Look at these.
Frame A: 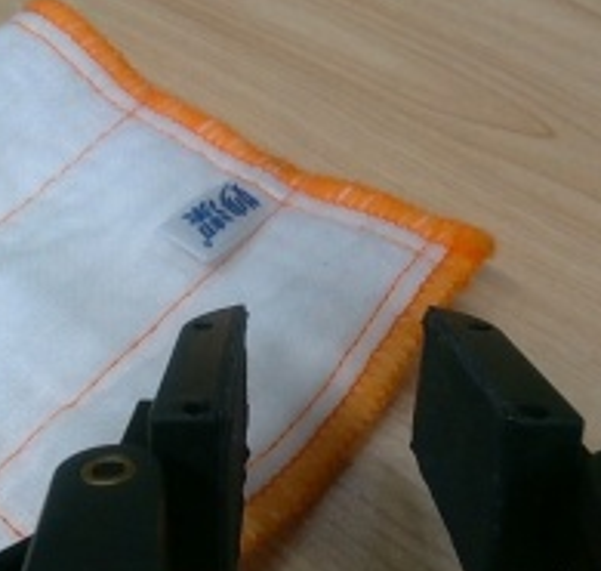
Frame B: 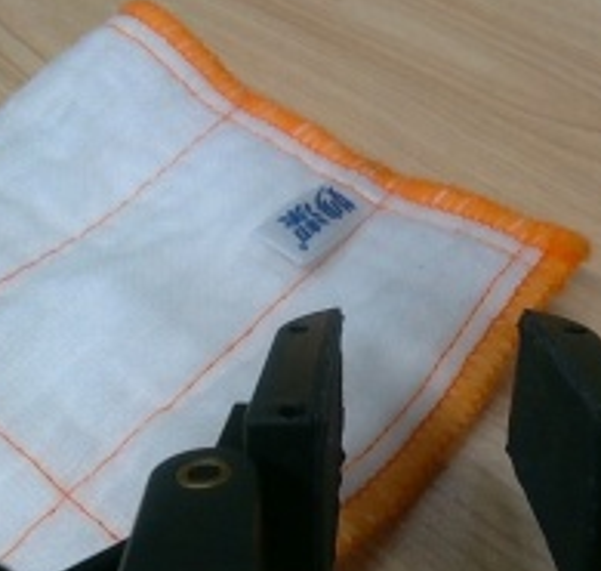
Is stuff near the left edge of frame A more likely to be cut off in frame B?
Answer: no
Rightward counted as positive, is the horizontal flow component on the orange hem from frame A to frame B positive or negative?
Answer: positive
